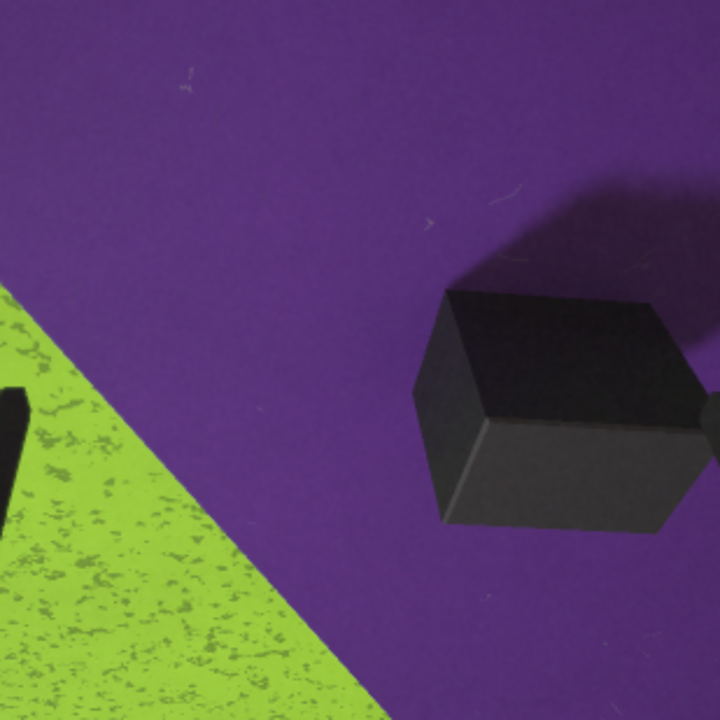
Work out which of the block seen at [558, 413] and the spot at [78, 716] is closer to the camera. the block seen at [558, 413]
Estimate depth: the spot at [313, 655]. around 33.4 cm
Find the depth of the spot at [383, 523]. around 26.9 cm
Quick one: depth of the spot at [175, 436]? around 22.7 cm
